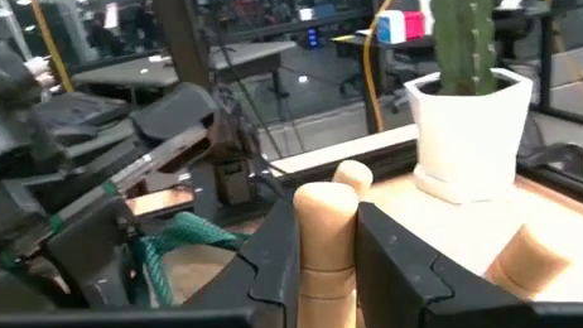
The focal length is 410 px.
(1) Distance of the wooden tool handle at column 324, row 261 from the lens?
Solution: 96 mm
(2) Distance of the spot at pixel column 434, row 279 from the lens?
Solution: 65 mm
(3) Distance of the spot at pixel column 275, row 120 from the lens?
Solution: 3653 mm
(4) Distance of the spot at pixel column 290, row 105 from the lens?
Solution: 3644 mm
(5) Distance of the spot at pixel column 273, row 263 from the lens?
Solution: 71 mm
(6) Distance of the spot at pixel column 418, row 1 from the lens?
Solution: 2302 mm
